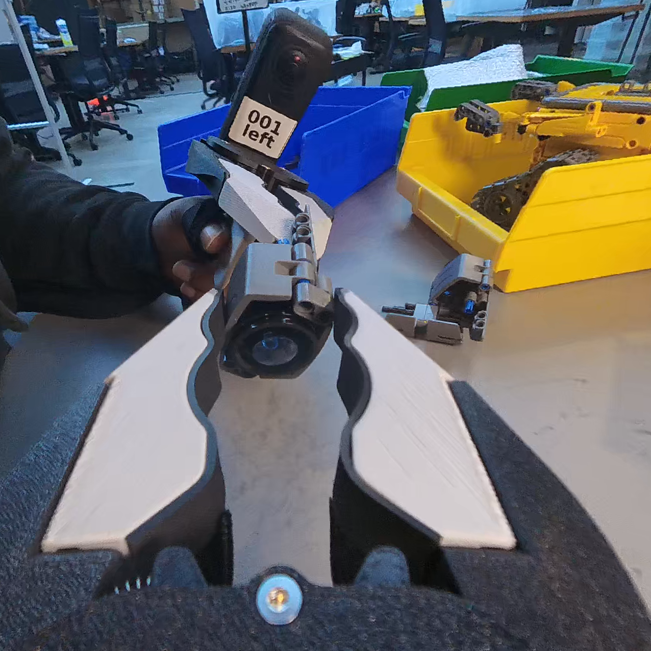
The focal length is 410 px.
Question: Could you estimate how far point (617, 393) is from the camera, in cm? Answer in JSON.
Answer: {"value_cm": 26.2}

Question: Estimate depth: point (225, 59). Give it in cm. Answer in JSON.
Answer: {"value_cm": 280.9}

Question: What is the depth value of point (364, 469), in cm? Answer in JSON.
Answer: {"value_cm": 7.3}

Question: distance from camera to point (469, 392), in cm? Answer in JSON.
Answer: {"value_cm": 9.4}

Question: From where this photo was taken, how far away is point (386, 551), in cm? Answer in JSON.
Answer: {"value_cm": 6.1}

Question: Distance between point (225, 59) and point (371, 90) please
Give it in cm. Answer in JSON.
Answer: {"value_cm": 275.4}

Question: Quick one: depth of point (181, 343), in cm? Answer in JSON.
Answer: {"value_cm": 10.2}

